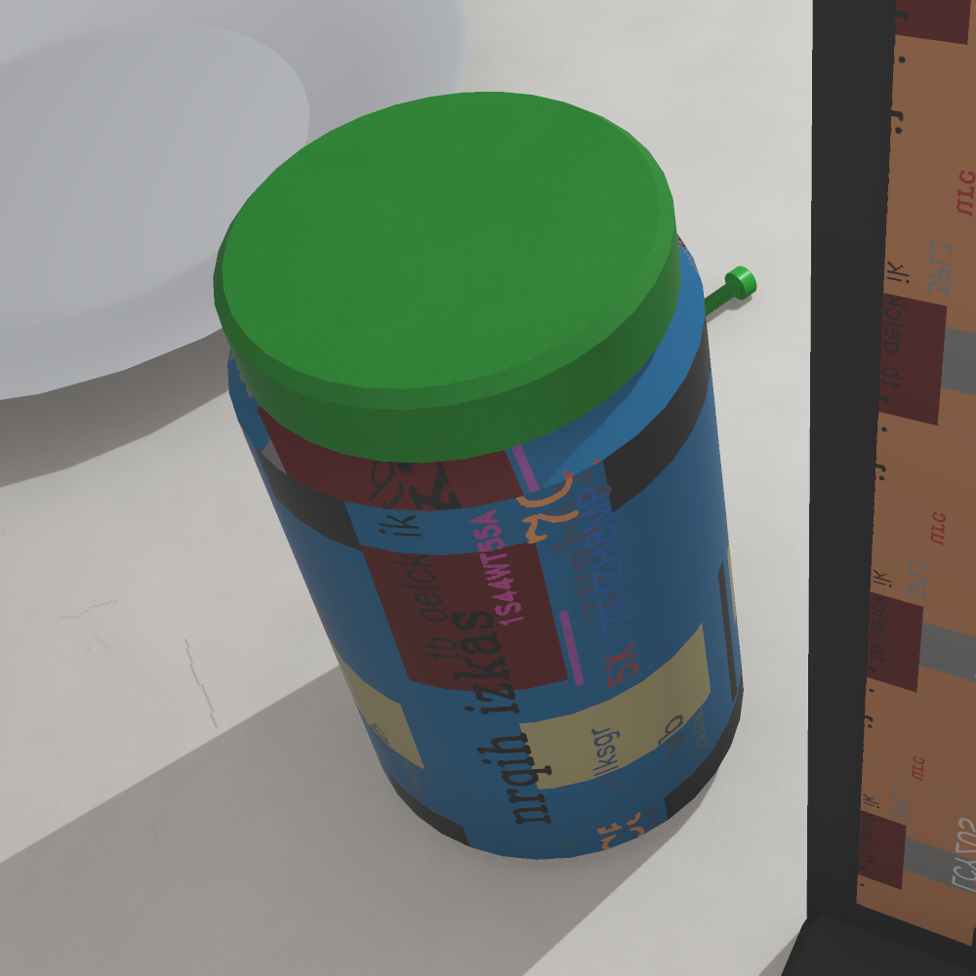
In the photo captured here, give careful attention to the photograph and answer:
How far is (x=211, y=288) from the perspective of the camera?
1.424ft

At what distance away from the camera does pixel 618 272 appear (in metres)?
0.236

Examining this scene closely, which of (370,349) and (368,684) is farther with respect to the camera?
(368,684)

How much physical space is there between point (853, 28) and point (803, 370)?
225 mm

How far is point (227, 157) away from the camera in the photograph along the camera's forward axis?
18.99 inches

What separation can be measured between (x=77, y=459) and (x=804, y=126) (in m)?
0.211

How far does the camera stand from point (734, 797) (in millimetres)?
325

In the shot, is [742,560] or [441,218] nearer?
[441,218]

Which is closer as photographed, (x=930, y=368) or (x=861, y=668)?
(x=930, y=368)

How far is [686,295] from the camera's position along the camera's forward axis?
0.256 meters

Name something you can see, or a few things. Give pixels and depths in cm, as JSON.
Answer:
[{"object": "jar", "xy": [496, 461], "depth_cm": 23.8}]

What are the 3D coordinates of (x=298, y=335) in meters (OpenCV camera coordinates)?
(-0.027, -0.022, 0.239)

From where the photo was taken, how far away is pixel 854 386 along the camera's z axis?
20.7 centimetres

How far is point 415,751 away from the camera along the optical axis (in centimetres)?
30.0

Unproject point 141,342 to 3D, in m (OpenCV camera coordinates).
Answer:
(-0.085, -0.036, 0.413)

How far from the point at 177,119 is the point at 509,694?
0.929 feet

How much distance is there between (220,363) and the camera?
43.2cm

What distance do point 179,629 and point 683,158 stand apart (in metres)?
0.188
